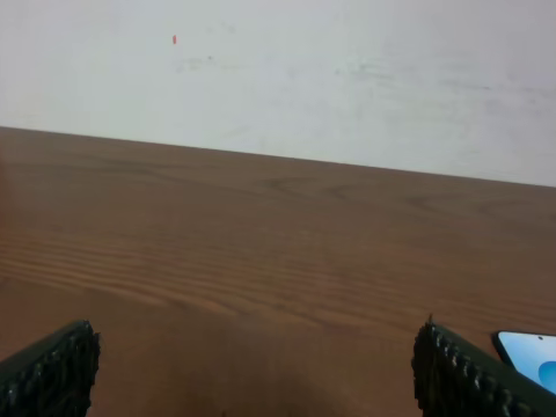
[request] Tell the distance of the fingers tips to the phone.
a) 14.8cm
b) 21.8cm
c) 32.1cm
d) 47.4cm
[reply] c
